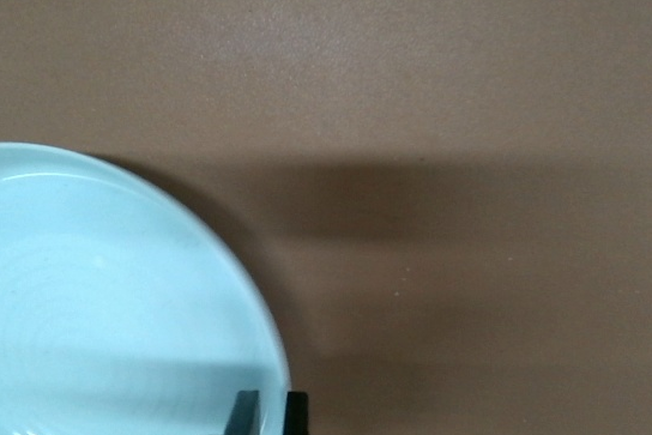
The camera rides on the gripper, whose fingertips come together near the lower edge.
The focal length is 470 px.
Up/down to aim the fingers at the plate @ (92, 328) (camera frame):
up
the plate @ (92, 328) L-R distance from jaws:
left 7cm
the plate @ (92, 328) depth from viewpoint:
19cm
